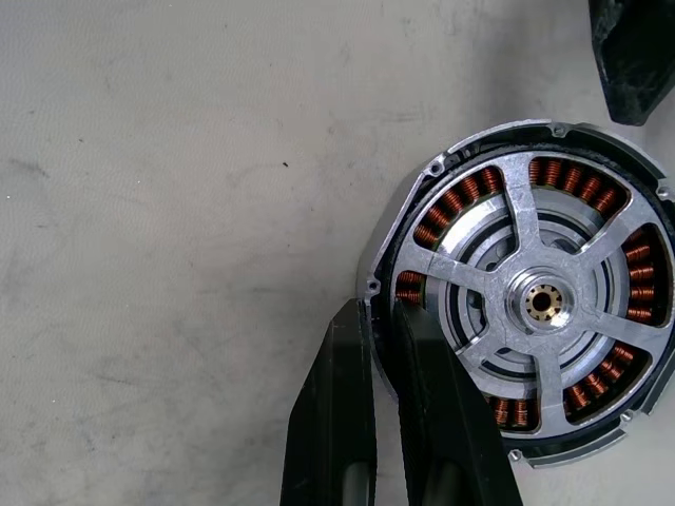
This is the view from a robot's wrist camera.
What is the depth value of the point at 49,74?

0.098 m

Guess how far the round copper-wound motor housing @ 392,244 is from the lens.

0.102 m

Where along the depth axis is the silver spoked rotor @ 538,300, counting from the camera?

0.098 m

